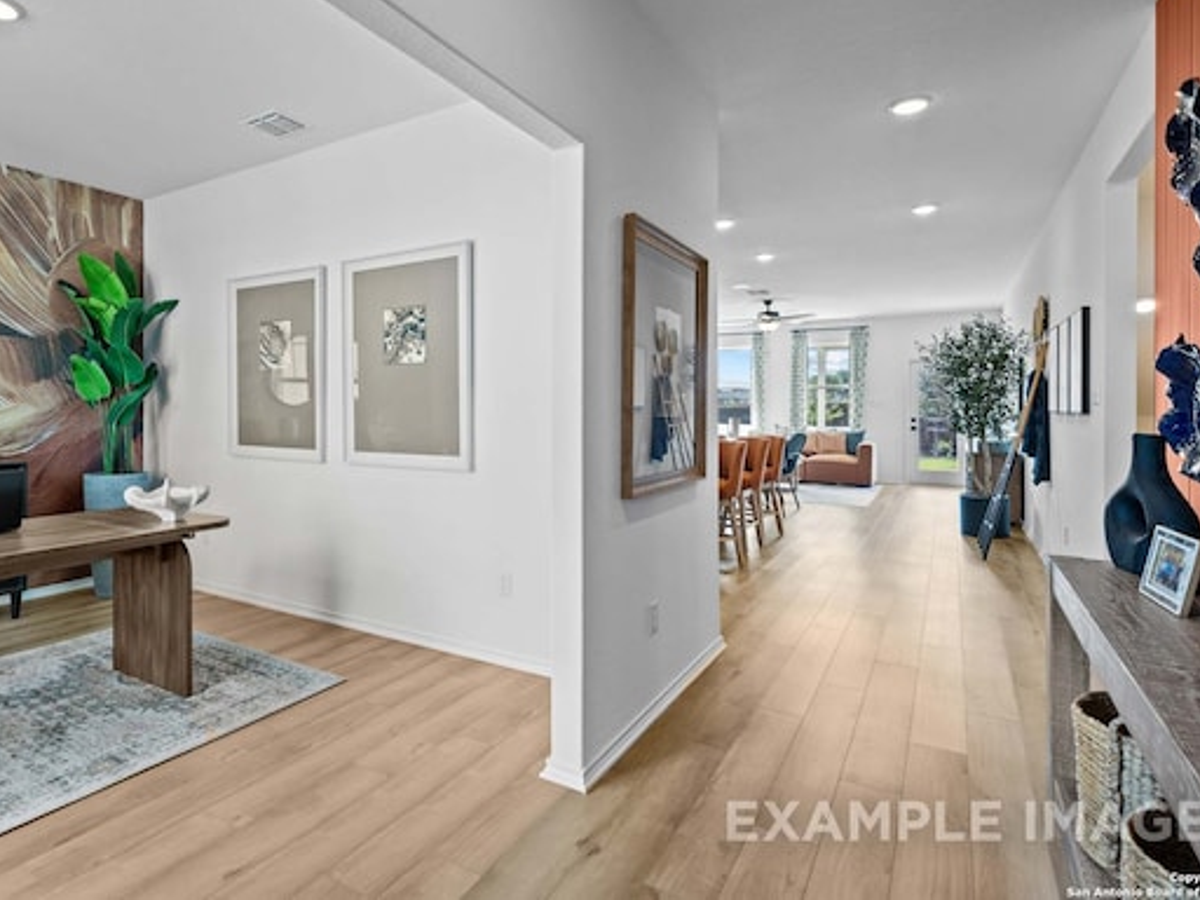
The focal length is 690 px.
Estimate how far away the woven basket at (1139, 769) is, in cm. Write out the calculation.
Edges: (1124, 732), (1149, 806)
Physical span ≈ 17.7 cm
Span in the image = √((1149 - 1124)² + (806 - 732)²) = 78 px
Depth = focal length × physical span / span in the image = 690 × 17.7 / 78 = 156.6 cm
